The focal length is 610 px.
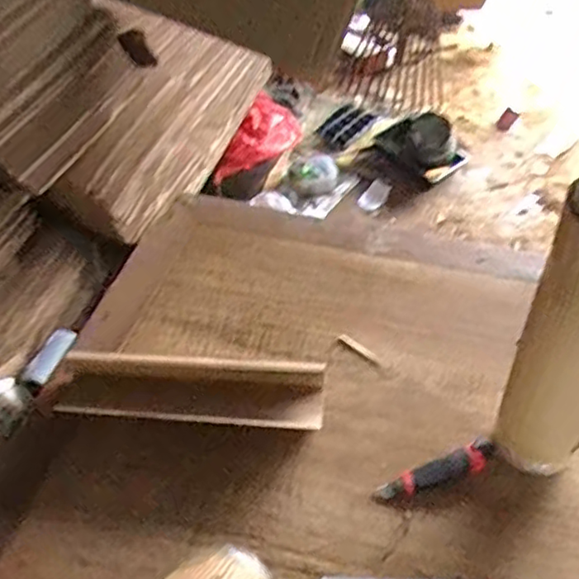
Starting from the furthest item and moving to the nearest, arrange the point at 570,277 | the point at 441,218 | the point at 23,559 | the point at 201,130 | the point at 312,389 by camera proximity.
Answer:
1. the point at 441,218
2. the point at 201,130
3. the point at 312,389
4. the point at 23,559
5. the point at 570,277

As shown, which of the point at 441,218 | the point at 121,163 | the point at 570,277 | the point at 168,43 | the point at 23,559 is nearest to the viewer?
the point at 570,277

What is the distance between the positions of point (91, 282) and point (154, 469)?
38.8 centimetres

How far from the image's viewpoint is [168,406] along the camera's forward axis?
88.9 cm

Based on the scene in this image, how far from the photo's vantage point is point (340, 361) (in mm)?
959

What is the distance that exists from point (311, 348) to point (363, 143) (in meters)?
1.29

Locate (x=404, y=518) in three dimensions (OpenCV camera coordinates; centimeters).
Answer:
(15.1, 30.0, 78.1)

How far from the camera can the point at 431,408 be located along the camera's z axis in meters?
0.90

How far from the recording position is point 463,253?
1127 millimetres

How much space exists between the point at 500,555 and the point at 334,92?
6.187 ft

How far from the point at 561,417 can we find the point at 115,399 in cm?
60.9

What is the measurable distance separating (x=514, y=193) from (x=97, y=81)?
1.54m

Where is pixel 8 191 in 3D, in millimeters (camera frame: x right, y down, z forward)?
(-395, -138, 883)

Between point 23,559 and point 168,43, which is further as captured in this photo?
point 168,43

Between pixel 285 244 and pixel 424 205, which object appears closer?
pixel 285 244

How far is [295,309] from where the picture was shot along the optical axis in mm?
1034

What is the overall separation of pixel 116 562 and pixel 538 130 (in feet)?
6.85

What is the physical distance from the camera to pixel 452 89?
7.674 feet

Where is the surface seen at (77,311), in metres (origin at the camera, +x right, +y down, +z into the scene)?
(-0.363, 0.039, 1.062)

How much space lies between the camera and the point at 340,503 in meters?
0.80

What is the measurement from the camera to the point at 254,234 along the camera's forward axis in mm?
1128

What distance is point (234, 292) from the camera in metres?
1.05
